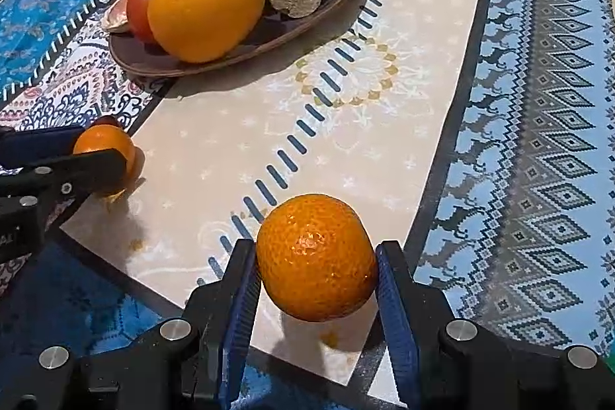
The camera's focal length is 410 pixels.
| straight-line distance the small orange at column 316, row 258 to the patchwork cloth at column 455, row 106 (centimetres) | 11.3 |
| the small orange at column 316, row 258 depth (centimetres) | 10.2 |
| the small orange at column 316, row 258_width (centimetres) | 3.1 |
